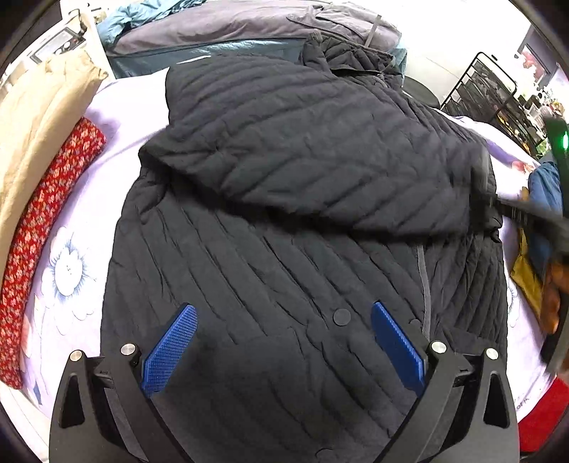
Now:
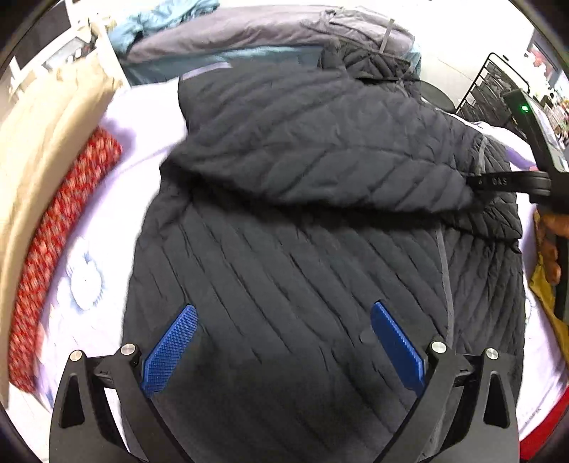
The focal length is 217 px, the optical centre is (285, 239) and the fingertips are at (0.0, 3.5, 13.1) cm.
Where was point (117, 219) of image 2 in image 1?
[99, 207]
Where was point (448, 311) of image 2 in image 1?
[424, 295]
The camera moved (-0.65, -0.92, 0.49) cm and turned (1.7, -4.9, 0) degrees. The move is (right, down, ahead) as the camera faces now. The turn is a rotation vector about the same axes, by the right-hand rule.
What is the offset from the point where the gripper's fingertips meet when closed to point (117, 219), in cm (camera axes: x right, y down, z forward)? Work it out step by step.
Match in image 1: (99, 207)
Lens distortion: too large to triangulate
Depth ≈ 23.5 cm
Right of the camera ≈ -23.4 cm
Down from the camera ≈ -2.8 cm
From the fingertips = (right, down, depth) − fingertips = (-23.4, -2.8, 23.5) − (0.0, 3.5, 13.1) = (-23.4, -6.3, 10.4) cm
If I closed now, would that point be between the fingertips? no
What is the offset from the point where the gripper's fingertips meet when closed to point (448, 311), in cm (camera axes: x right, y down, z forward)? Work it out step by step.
Match in image 1: (424, 295)
Lens distortion: too large to triangulate
Depth ≈ 16.3 cm
Right of the camera ≈ 16.3 cm
Down from the camera ≈ 7.2 cm
From the fingertips = (right, down, depth) − fingertips = (16.3, 7.2, 16.3) − (0.0, 3.5, 13.1) = (16.3, 3.7, 3.2) cm
If I closed now, would that point be between the fingertips? no
